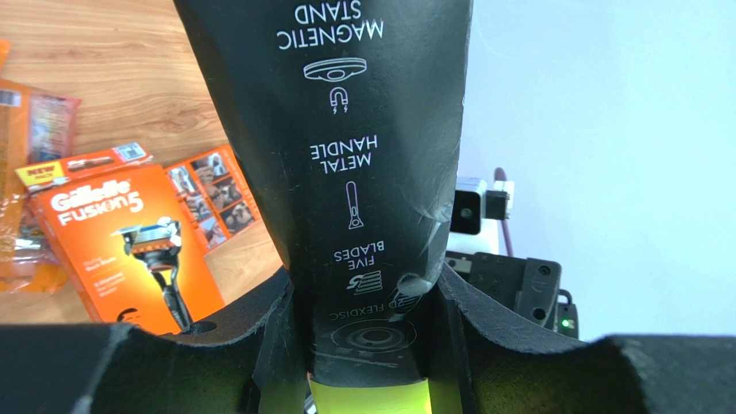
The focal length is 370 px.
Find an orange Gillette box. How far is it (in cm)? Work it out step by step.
Location: (208, 180)
Edges: (196, 156), (232, 236)
Span in the image = sqrt((232 - 196)**2 + (236 - 156)**2) = 88 px
Real span ~ 9.8 cm
Depth = focal length * real span / span in the image = 370 * 9.8 / 88 = 41.2 cm
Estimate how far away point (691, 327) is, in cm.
62.5
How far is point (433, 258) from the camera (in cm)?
9.4
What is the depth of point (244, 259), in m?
0.469
